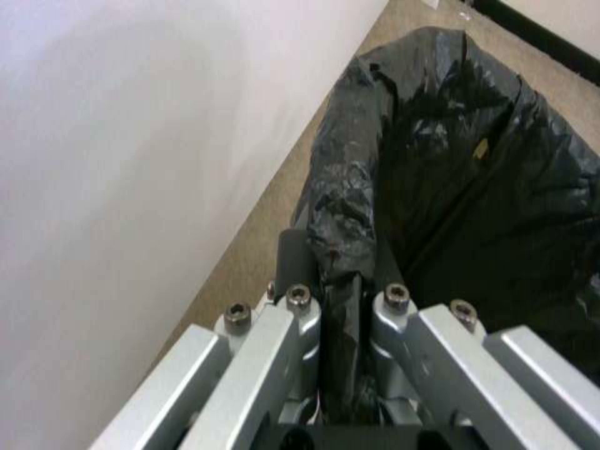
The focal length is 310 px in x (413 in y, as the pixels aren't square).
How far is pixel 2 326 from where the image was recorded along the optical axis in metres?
0.22

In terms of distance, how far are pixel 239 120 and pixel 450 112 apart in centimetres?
26.5

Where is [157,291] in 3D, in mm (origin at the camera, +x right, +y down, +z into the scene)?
(-179, 64, 381)

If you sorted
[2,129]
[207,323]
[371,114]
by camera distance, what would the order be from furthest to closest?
[207,323]
[2,129]
[371,114]

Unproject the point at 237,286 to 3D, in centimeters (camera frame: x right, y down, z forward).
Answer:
(-10.6, 8.1, 52.1)

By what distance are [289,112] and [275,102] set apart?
74mm

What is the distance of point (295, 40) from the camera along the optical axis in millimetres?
418

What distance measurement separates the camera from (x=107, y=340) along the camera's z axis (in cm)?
33.1

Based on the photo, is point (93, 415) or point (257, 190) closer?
point (93, 415)

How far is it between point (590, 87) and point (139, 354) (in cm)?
138.4

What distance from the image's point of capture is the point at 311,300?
96 mm

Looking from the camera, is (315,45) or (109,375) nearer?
(109,375)

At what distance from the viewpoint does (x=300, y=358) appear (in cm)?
9.0

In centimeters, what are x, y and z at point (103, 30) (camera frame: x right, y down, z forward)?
(-13.2, -9.8, 20.3)

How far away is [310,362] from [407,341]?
2.9 cm

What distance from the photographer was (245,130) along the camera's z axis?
1.314 ft

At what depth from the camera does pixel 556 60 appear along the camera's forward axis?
3.239 feet

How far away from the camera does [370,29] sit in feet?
2.80

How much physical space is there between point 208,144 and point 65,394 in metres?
0.24

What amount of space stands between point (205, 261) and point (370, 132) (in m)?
0.41

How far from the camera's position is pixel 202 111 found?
304 mm

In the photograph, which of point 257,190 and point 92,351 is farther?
point 257,190

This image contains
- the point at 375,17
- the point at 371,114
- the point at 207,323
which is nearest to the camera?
the point at 371,114
